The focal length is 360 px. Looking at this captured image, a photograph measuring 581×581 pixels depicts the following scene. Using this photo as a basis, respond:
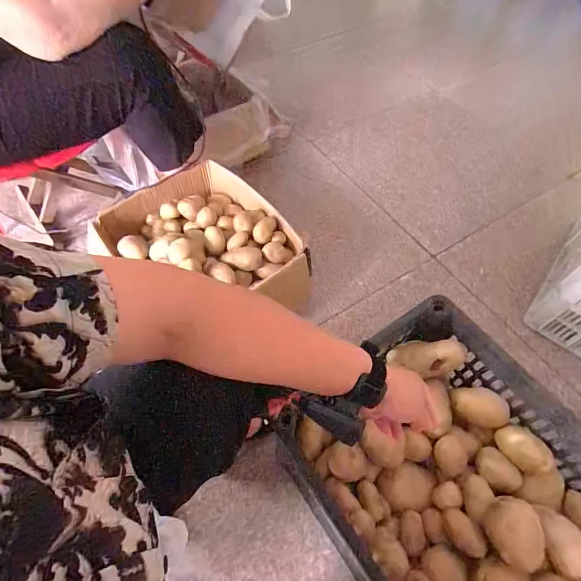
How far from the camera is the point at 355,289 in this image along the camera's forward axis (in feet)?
3.124

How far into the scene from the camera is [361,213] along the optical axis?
3.556 ft

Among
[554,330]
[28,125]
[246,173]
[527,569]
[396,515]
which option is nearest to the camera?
[527,569]

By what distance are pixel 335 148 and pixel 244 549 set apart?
1.118 meters

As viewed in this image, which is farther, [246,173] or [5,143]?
[246,173]

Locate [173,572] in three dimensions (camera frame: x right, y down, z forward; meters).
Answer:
(-0.114, 0.273, 0.354)

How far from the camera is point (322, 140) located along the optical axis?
1.236 meters

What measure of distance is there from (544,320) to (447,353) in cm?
44.6

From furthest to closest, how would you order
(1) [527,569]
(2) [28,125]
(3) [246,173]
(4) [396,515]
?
(3) [246,173] → (2) [28,125] → (4) [396,515] → (1) [527,569]

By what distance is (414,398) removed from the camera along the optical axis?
0.393 meters

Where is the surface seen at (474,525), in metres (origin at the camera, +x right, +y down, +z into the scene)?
(0.240, 0.306, 0.474)

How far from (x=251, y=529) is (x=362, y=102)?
5.227 ft

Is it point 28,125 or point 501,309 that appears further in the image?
point 501,309

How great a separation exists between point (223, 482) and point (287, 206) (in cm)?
73.3

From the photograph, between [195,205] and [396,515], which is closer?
[396,515]

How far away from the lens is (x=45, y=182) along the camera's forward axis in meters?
1.015

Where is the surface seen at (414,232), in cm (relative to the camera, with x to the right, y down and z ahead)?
(35.1, -16.4, 103.4)

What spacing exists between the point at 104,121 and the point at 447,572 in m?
0.981

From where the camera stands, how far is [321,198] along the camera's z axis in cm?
111.5

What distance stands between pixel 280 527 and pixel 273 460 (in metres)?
0.112

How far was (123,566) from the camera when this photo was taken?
222 mm

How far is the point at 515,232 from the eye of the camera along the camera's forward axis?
3.342 ft

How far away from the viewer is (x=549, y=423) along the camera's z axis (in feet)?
1.683
